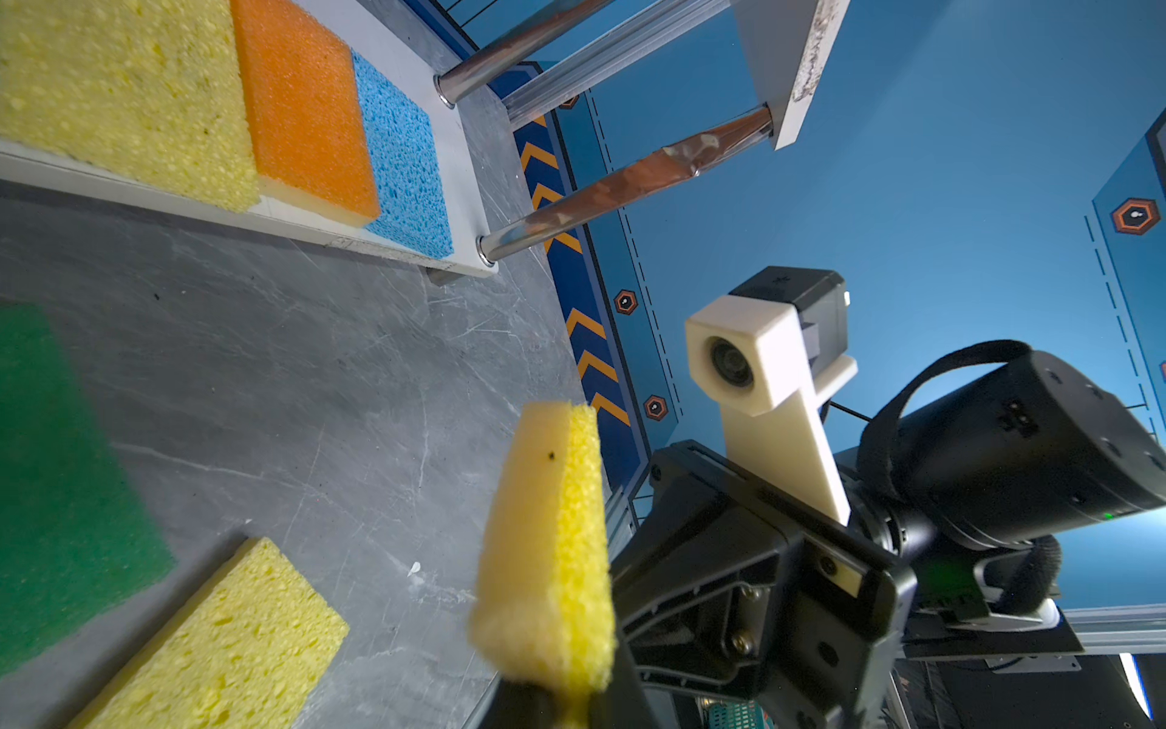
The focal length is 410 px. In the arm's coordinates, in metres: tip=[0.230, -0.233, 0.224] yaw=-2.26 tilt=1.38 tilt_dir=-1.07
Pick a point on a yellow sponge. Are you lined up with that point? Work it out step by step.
Yellow sponge: pixel (237, 659)
Where the gripper would land, going straight down: (97, 652)
Error right in the image ~ 0.046 m
Error up in the image ~ 0.001 m
Image right, in the arm's axes = (cos(yaw), sin(yaw)) = (cos(-2.26), sin(-2.26)) = (-0.636, -0.772)
Image up, in the arm's axes = (-sin(yaw), cos(yaw)) = (0.772, -0.636)
Move = error right * image right + error up * image up = 0.046 * (-0.636, -0.772) + 0.001 * (0.772, -0.636) = (-0.028, -0.036) m
New position = tip + move = (0.230, -0.233) + (-0.028, -0.036) = (0.202, -0.269) m
Length of the move = sqrt((-0.028)**2 + (-0.036)**2) = 0.046 m
Lined up (within 0.02 m)? 0.046 >= 0.02, so no
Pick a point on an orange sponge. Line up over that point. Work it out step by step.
Orange sponge: pixel (313, 163)
Where the gripper would land, going straight down: (97, 652)
Error right in the image ~ -0.056 m (as if seen from straight overhead; perspective puts the point's pixel right of the landing spot)
Error up in the image ~ 0.196 m
Image right, in the arm's axes = (cos(yaw), sin(yaw)) = (cos(-2.26), sin(-2.26)) = (-0.636, -0.772)
Image up, in the arm's axes = (-sin(yaw), cos(yaw)) = (0.772, -0.636)
Move = error right * image right + error up * image up = -0.056 * (-0.636, -0.772) + 0.196 * (0.772, -0.636) = (0.187, -0.081) m
New position = tip + move = (0.230, -0.233) + (0.187, -0.081) = (0.417, -0.314) m
Length of the move = sqrt(0.187**2 + (-0.081)**2) = 0.204 m
Lined up already (within 0.02 m)? 0.204 >= 0.02, so no
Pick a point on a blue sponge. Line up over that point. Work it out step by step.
Blue sponge: pixel (415, 219)
Where the gripper would land, going straight down: (97, 652)
Error right in the image ~ 0.011 m
Error up in the image ~ 0.240 m
Image right, in the arm's axes = (cos(yaw), sin(yaw)) = (cos(-2.26), sin(-2.26)) = (-0.636, -0.772)
Image up, in the arm's axes = (-sin(yaw), cos(yaw)) = (0.772, -0.636)
Move = error right * image right + error up * image up = 0.011 * (-0.636, -0.772) + 0.240 * (0.772, -0.636) = (0.178, -0.161) m
New position = tip + move = (0.230, -0.233) + (0.178, -0.161) = (0.408, -0.394) m
Length of the move = sqrt(0.178**2 + (-0.161)**2) = 0.240 m
Lined up already (within 0.02 m)? 0.240 >= 0.02, so no
